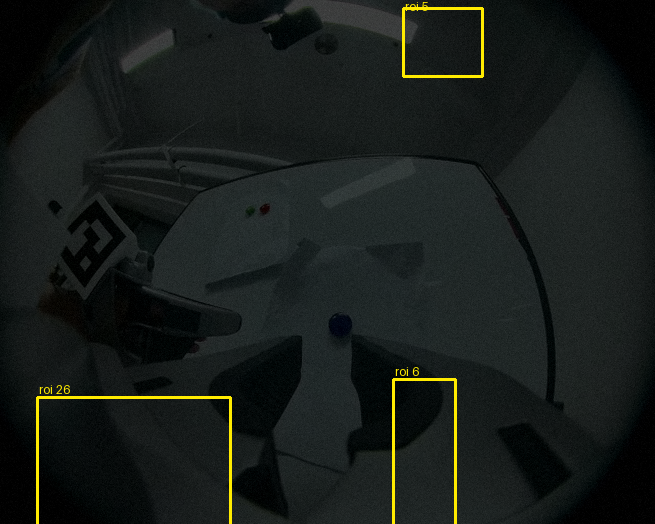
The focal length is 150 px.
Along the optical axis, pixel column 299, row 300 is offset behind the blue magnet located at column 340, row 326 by 37 mm.
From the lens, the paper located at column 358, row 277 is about 212 mm away.
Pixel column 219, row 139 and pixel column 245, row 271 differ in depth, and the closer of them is pixel column 245, row 271.
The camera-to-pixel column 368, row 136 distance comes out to 1502 mm.
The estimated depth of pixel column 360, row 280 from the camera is 209 mm.
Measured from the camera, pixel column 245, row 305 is 229 mm away.
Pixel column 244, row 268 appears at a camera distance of 267 mm.
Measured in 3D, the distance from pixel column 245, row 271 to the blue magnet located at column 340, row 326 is 195 mm.
